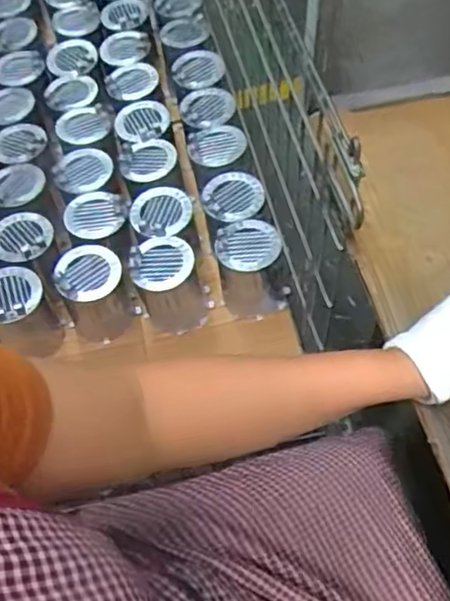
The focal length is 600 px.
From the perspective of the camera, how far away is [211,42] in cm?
102.9

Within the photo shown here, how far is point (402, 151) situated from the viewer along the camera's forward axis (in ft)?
2.139

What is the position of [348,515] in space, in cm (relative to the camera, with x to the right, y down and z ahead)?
(13.1, 22.8, 63.1)

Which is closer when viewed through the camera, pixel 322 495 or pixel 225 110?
pixel 322 495

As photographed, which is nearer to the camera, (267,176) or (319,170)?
(319,170)

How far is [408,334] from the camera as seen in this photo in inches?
18.74

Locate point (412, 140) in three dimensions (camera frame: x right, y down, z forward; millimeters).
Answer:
(205, -174, 668)

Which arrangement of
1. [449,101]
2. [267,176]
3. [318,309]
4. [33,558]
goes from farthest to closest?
[267,176], [318,309], [449,101], [33,558]

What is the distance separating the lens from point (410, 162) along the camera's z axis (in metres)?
0.641

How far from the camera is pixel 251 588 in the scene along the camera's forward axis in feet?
1.637

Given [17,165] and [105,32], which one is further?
[105,32]

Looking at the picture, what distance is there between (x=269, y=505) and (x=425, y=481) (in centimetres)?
40.3

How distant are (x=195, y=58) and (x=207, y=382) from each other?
0.737 meters

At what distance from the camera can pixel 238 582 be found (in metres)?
0.498

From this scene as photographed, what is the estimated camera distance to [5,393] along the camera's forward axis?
324mm

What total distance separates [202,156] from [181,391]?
0.538 metres

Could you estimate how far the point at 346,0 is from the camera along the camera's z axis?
617mm

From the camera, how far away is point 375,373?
45.3 cm

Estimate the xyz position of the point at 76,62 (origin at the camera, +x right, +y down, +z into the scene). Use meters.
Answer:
(-0.250, -0.400, 1.036)

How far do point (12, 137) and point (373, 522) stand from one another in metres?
0.765

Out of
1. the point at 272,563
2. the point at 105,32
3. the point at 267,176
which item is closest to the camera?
the point at 272,563

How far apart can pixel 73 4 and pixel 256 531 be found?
1028mm

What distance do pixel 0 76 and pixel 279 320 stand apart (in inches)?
25.83
